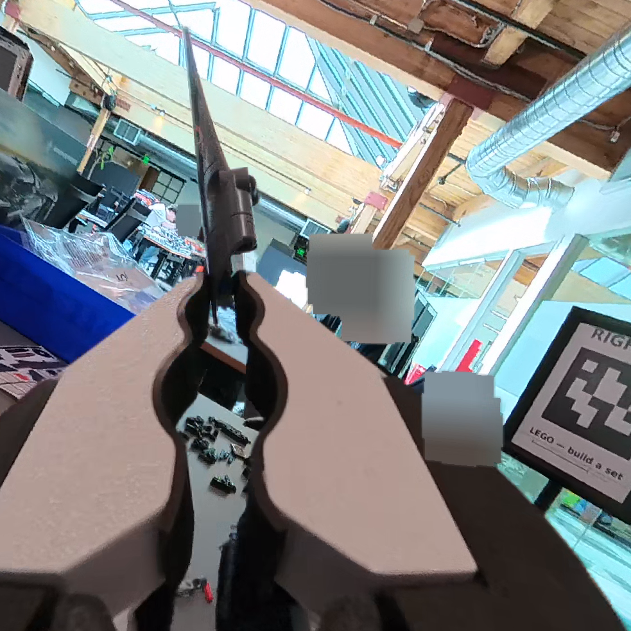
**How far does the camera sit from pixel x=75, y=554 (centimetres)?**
Roughly 5.9 centimetres

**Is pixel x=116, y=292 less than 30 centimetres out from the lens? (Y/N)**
N

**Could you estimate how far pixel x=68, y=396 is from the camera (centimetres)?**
Roughly 8.3 centimetres

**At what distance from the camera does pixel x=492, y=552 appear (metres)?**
Roughly 0.070 metres

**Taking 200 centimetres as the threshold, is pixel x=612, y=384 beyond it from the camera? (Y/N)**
N

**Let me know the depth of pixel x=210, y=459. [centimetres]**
Roughly 57.7 centimetres

